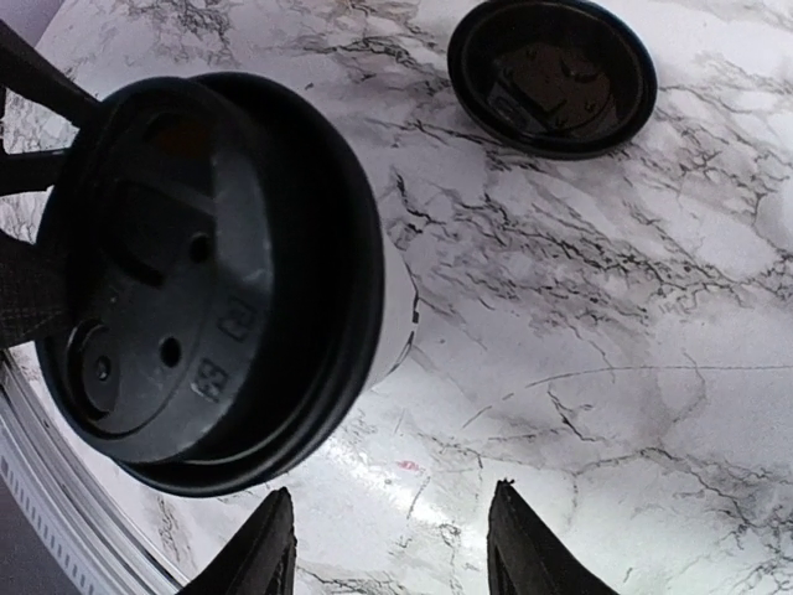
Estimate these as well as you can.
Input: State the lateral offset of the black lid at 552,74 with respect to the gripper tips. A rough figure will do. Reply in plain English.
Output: From here, 75 millimeters right.
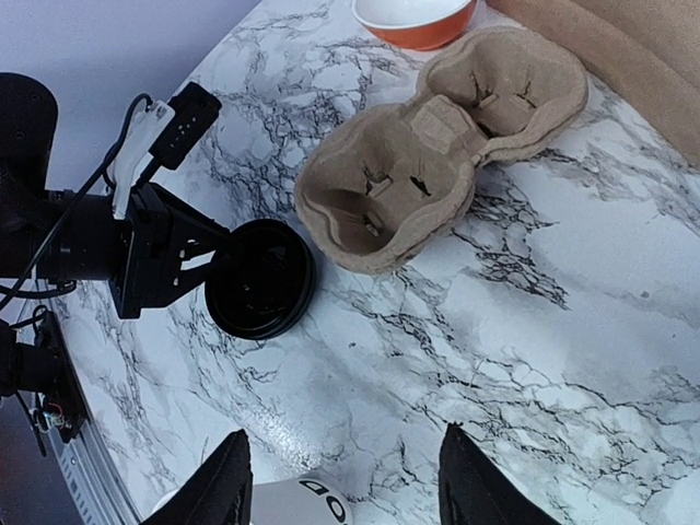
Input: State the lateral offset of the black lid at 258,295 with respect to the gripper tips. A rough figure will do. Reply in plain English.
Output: From here, 62 millimeters left.
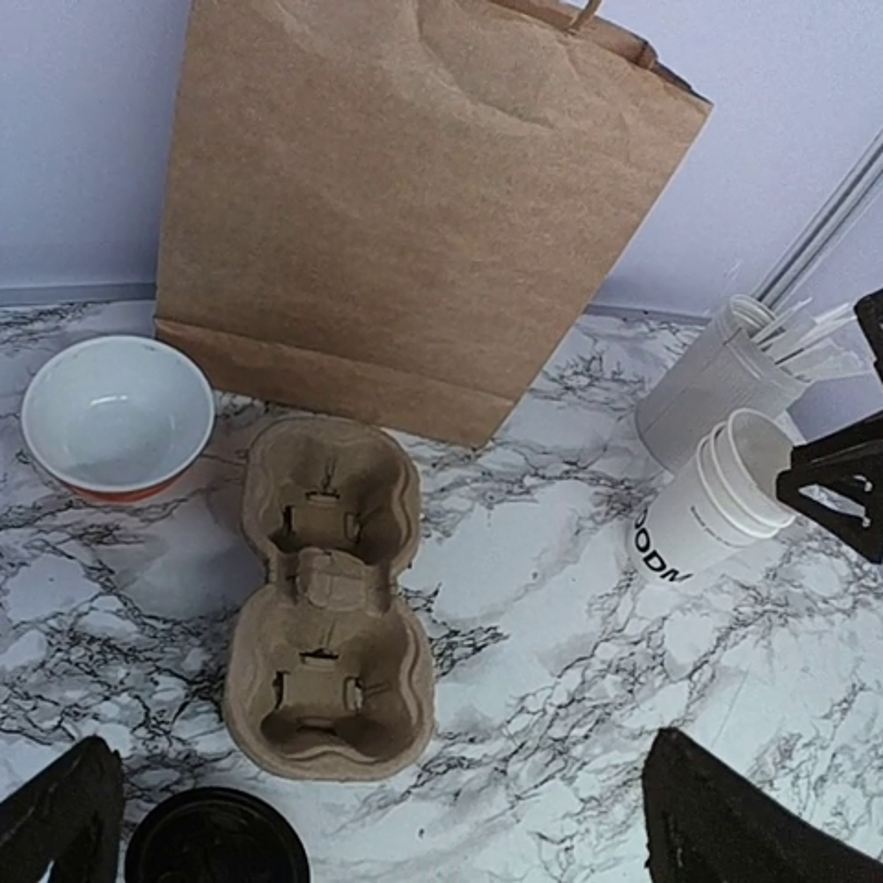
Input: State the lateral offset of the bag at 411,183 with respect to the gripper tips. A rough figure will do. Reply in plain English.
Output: From here, 16 millimeters right.
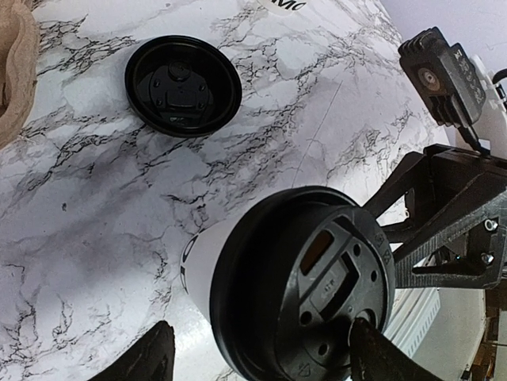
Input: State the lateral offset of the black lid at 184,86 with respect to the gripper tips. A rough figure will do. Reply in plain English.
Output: From here, 61 millimeters left.
